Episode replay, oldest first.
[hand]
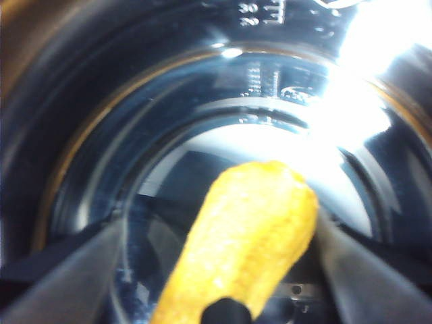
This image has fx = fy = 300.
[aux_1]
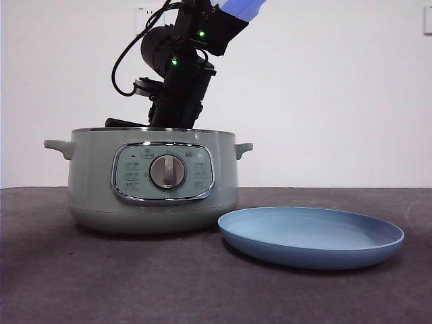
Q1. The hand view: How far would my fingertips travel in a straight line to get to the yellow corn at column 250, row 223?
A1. Roughly 29 mm

